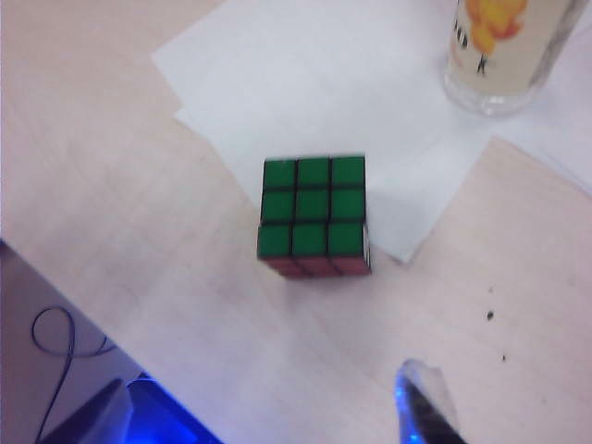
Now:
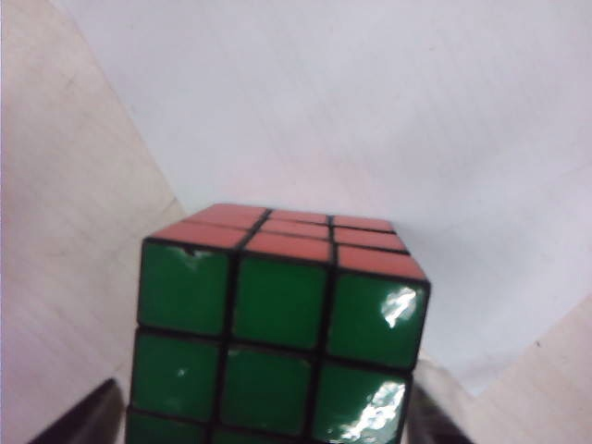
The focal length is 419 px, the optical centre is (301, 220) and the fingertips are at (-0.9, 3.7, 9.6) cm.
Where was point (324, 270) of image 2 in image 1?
[325, 159]
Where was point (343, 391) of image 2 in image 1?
[340, 197]
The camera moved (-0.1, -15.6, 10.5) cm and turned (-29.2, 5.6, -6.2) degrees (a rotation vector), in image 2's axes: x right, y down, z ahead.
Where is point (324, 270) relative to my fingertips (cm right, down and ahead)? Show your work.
In image 1: (325, 159)
Lens distortion: small
Without the rotation = (325, 159) rotated by (29.2, -5.6, 6.2) degrees = (306, -99)
Shift in y = -99 - 270 = -369 px
Pixels from centre = -99 - 220 = -319 px
Depth = (focal length * move down - pixels from centre * move ahead) / shift = (419 * (-15.6) - (-319) * 10.5) / (-369) = (-6536.4 - (-3349.5)) / (-369) = -3186.9 / (-369) = 8.6 cm
Right of the camera = (x - centre x) * depth / focal length = (324 - 301) * 8.6 / 419 = 0.5 cm
Down from the camera = (y - centre y) * depth / focal length = (270 - 220) * 8.6 / 419 = 1.0 cm
From the fingertips = (right, down, depth) - fingertips = (0.5, 1.0, 8.6) - (-0.9, 3.7, 9.6) = (1.4, -2.7, -1.0) cm
Between the fingers? no
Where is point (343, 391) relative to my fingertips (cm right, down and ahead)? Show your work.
In image 1: (340, 197)
Lens distortion: small
Without the rotation = (340, 197) rotated by (29.2, -5.6, 6.2) degrees = (317, -41)
Shift in y = -41 - 391 = -432 px
Pixels from centre = -41 - 220 = -261 px
Depth = (focal length * move down - pixels from centre * move ahead) / shift = (419 * (-15.6) - (-261) * 10.5) / (-432) = (-6536.4 - (-2740.5)) / (-432) = -3795.9 / (-432) = 8.8 cm
Right of the camera = (x - centre x) * depth / focal length = (343 - 301) * 8.8 / 419 = 0.9 cm
Down from the camera = (y - centre y) * depth / focal length = (391 - 220) * 8.8 / 419 = 3.6 cm
From the fingertips = (right, down, depth) - fingertips = (0.9, 3.6, 8.8) - (-0.9, 3.7, 9.6) = (1.8, -0.1, -0.8) cm
Between the fingers? yes
